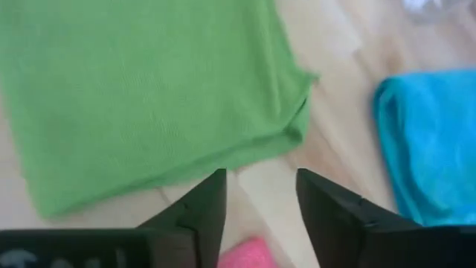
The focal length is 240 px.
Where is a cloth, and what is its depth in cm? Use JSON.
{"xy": [156, 86], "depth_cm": 16.0}
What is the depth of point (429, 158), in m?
0.19
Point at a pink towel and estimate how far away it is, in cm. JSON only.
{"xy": [250, 256], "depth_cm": 15.4}
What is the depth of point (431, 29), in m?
0.26
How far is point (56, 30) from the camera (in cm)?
14.8
